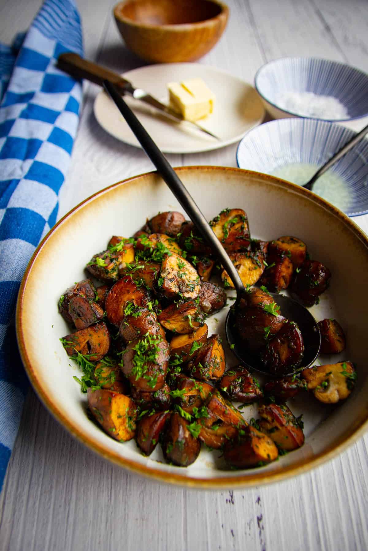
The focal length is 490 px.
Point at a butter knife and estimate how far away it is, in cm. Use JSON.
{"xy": [120, 83], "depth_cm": 46.0}
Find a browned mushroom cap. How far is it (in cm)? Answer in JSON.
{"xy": [146, 362], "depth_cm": 26.6}
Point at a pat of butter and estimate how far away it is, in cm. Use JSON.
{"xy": [191, 99], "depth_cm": 44.8}
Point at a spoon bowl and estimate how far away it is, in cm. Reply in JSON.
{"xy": [289, 313], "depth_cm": 31.9}
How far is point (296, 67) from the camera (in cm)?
50.8
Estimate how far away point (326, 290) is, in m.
0.34
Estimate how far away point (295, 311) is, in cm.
31.9
